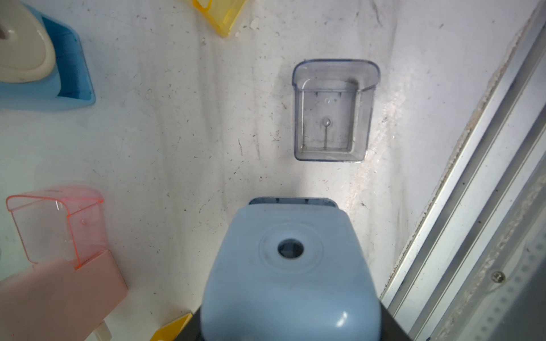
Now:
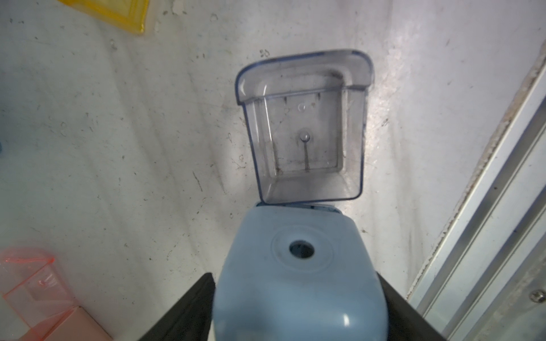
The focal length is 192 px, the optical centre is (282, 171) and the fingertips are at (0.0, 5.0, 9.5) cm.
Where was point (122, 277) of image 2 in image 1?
[156, 225]
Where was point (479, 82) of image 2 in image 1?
[449, 100]
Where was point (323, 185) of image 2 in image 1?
[334, 162]
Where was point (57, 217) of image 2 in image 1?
[118, 163]
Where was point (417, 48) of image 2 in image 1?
[408, 72]
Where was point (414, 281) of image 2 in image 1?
[400, 255]
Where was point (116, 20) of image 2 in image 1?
[215, 25]
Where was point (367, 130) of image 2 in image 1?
[371, 123]
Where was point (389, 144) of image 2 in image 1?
[386, 136]
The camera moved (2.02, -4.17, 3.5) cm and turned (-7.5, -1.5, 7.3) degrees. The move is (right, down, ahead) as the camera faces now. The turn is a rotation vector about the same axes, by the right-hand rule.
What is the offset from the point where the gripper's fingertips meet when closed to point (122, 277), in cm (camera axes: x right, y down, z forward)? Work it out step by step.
Match in image 1: (156, 225)
Lens distortion: small
With the camera's turn undone = (156, 225) rotated by (7.5, 1.5, -7.3) degrees = (173, 212)
Parallax in y = 212 - 277 = -65 px
Pixels from centre = 212 - 171 = 41 px
Depth = (focal length * move down - pixels from centre * move ahead) / parallax = (192 * (-4.17) - 41 * 3.5) / (-65) = (-800.64 - 143.5) / (-65) = -944.14 / (-65) = 14.5 cm
Right of the camera: about -12.2 cm
Down from the camera: about 7.6 cm
Offset = (right, down, depth) - fingertips = (-12.2, 7.6, 14.5) - (0.0, 5.0, 9.5) = (-12.2, 2.6, 5.0) cm
Between the fingers? no
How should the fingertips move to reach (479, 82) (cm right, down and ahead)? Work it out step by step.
Match in image 1: (449, 100)
Lens distortion: small
With the camera's turn undone = (449, 100) rotated by (7.5, 1.5, -7.3) degrees = (457, 44)
Parallax in y = 44 - 82 = -38 px
Pixels from centre = 44 - 171 = -127 px
Depth = (focal length * move down - pixels from centre * move ahead) / parallax = (192 * (-4.17) - (-127) * 3.5) / (-38) = (-800.64 - (-444.5)) / (-38) = -356.14 / (-38) = 9.4 cm
Right of the camera: about 9.6 cm
Down from the camera: about -4.1 cm
Offset = (right, down, depth) - fingertips = (9.6, -4.1, 9.4) - (0.0, 5.0, 9.5) = (9.6, -9.1, -0.1) cm
Between the fingers? no
